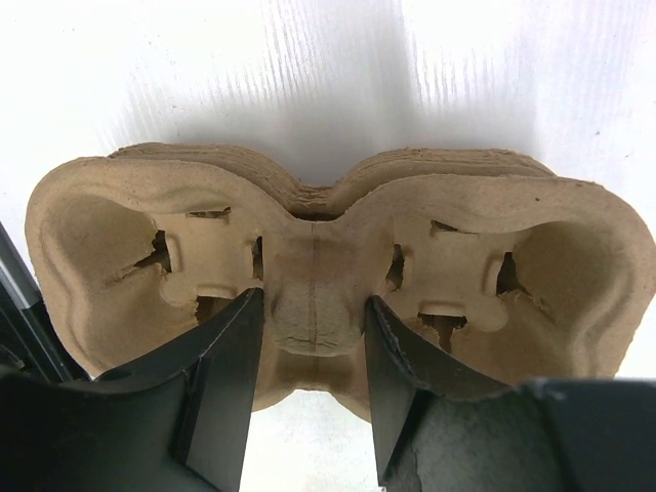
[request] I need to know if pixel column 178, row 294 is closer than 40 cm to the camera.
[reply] yes
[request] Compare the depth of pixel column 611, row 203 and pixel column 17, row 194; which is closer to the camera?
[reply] That would be pixel column 611, row 203.
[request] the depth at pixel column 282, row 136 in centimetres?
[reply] 18.1 cm, roughly.
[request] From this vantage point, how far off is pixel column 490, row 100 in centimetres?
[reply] Pixel column 490, row 100 sits about 16.4 cm away.
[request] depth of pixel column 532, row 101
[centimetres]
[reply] About 16.3 cm.
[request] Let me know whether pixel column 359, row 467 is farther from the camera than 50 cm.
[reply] no
